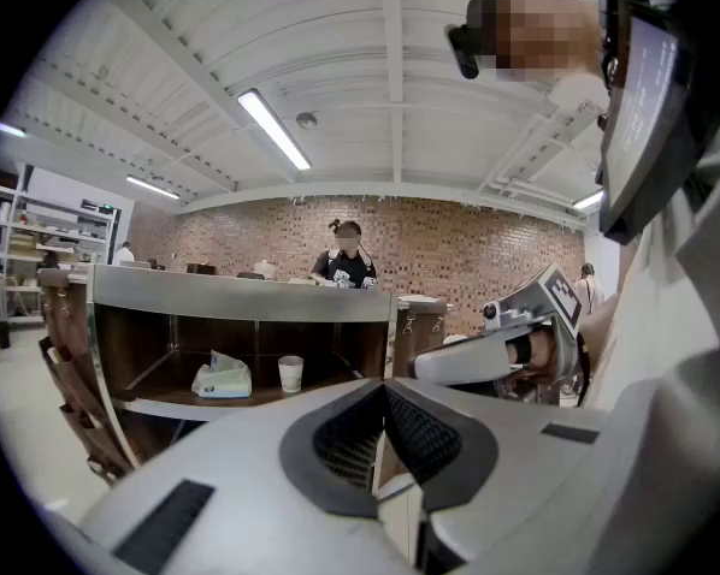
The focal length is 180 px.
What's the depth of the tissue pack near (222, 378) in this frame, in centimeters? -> Depth: 36.8 centimeters.
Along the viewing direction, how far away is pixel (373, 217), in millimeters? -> Approximately 2361 millimeters.
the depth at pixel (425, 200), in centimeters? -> I'd say 223.0 centimeters.
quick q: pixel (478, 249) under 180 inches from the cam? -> Yes.
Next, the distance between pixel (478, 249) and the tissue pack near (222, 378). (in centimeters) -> Roughly 259.5 centimeters in a straight line.
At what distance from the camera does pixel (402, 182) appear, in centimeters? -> Roughly 227.6 centimeters.
